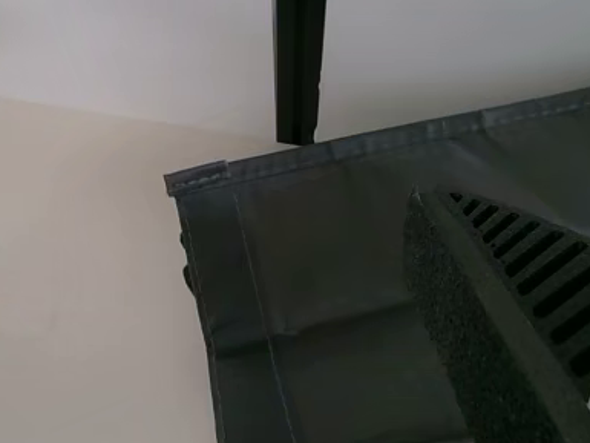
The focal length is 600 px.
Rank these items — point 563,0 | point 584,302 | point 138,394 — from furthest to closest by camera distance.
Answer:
point 138,394 → point 563,0 → point 584,302

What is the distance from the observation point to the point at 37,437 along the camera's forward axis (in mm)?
466

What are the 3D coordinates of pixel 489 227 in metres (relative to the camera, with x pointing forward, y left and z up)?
(0.101, -0.031, -0.001)

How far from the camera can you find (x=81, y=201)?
1.888 feet

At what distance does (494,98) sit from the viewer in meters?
0.515

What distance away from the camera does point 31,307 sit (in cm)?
52.0

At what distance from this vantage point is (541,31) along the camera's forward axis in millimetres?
448

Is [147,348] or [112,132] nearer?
[147,348]

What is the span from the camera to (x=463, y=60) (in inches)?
19.08

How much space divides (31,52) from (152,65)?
0.426ft

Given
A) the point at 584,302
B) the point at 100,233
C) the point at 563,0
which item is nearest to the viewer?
the point at 584,302

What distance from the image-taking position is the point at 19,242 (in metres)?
0.551

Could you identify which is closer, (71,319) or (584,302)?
(584,302)

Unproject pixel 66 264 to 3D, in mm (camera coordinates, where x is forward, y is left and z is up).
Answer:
(542, 210, -40)

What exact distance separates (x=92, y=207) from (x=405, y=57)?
12.66 inches

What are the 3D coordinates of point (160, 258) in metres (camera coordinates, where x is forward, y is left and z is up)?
(0.548, 0.124, -0.033)

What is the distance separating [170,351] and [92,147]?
0.238 m

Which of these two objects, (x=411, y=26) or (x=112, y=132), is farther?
(x=112, y=132)

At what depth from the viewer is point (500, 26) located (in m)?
0.451

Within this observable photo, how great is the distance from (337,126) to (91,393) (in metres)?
0.323

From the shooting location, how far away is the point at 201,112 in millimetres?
605

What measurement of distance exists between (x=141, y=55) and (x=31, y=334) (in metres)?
0.269
